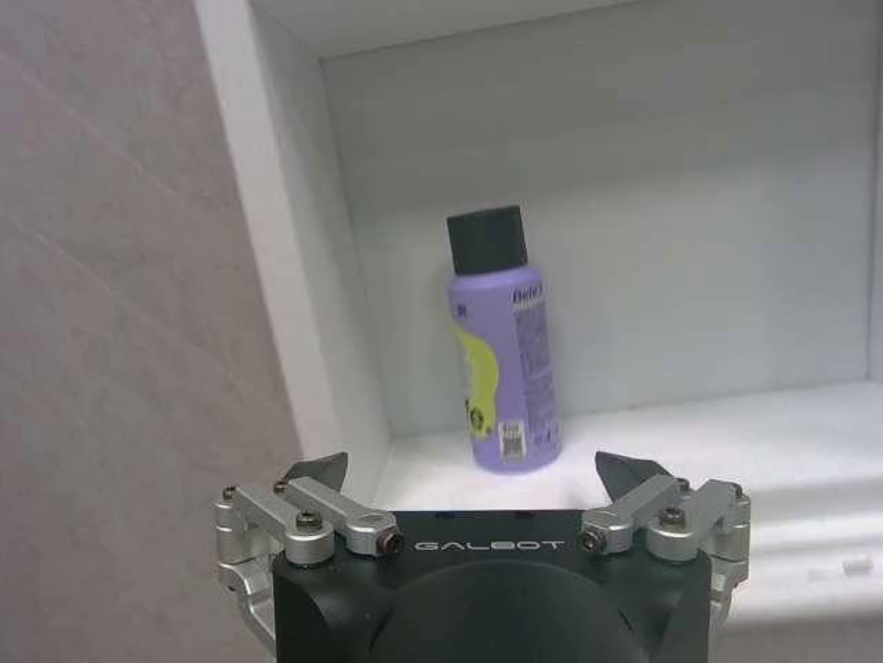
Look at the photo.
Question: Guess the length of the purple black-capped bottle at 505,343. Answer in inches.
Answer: around 4.8 in

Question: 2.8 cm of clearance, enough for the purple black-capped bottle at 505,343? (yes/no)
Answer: no

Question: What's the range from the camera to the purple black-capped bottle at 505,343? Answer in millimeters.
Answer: around 244 mm

